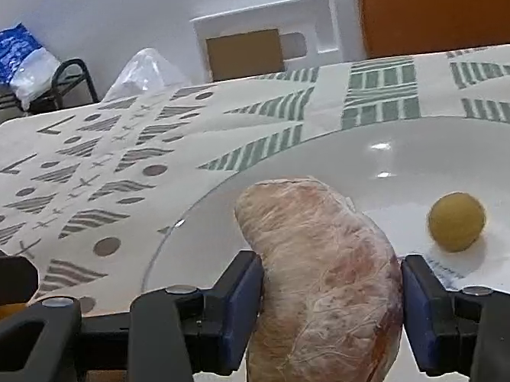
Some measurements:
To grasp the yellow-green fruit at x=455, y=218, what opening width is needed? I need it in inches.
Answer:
Roughly 1.1 inches.
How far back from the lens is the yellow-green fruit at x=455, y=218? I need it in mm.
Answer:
252 millimeters from the camera.
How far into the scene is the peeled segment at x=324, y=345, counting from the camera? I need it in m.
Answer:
0.113 meters or so.
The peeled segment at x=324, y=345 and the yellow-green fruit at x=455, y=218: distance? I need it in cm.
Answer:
Somewhere around 15.0 centimeters.
